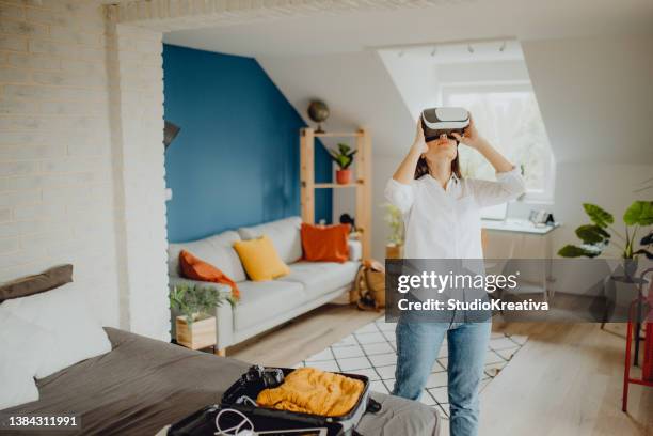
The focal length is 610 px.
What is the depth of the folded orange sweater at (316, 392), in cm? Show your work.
Edges: (260, 392), (355, 405)
Actual size ≈ 32.8 cm
Size in pixels = √((355 - 260)² + (405 - 392)²) = 96 px
Distance = focal length × actual size / size in pixels = 610 × 32.8 / 96 = 208.4 cm
